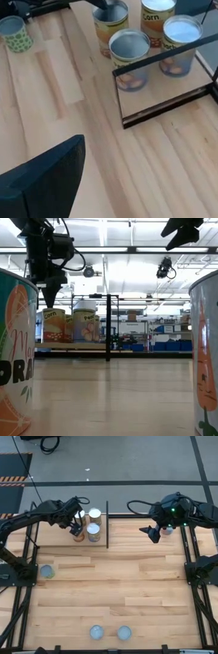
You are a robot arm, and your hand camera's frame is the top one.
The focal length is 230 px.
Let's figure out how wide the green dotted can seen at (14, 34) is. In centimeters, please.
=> About 5.3 cm
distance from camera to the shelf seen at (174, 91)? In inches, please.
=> About 17.5 in
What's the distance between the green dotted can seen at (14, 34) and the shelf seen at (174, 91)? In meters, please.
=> About 0.382 m
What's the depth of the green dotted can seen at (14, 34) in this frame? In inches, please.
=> About 20.2 in
